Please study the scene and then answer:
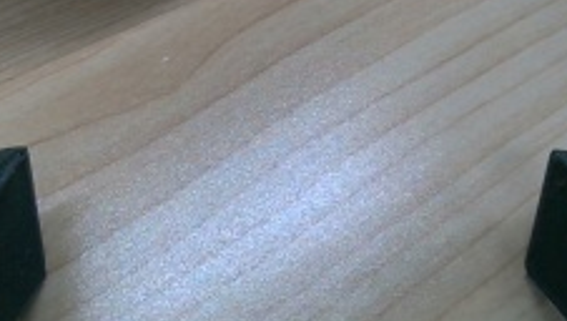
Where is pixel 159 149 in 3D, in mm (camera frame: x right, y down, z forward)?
(-25, -2, 107)

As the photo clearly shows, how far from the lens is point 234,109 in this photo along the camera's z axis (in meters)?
0.112

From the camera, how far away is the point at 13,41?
0.380 feet

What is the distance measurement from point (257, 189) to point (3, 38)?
0.215 feet

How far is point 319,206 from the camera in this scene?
104 mm

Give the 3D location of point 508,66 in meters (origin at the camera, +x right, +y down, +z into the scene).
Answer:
(0.048, -0.020, 0.122)

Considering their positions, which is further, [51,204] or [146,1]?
[146,1]

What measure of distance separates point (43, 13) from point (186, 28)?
3.2cm

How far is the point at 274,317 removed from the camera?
95 mm

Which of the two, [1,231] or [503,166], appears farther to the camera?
[503,166]

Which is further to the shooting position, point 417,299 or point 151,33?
point 151,33

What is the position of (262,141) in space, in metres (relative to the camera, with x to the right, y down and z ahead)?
(-0.004, -0.004, 0.109)

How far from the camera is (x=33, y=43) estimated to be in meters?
0.116

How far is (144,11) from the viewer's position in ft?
0.400

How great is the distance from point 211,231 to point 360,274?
28mm

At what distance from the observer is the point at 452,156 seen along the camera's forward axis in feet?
0.365

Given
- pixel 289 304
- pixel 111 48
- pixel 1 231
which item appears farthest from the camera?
pixel 111 48

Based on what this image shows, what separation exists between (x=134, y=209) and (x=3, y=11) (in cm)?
5.8

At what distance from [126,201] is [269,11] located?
54 millimetres

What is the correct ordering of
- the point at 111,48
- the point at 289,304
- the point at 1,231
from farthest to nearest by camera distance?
the point at 111,48
the point at 289,304
the point at 1,231

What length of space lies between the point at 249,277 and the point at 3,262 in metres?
0.041

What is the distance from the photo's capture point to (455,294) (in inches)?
3.89

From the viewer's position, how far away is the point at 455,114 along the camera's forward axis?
0.116m
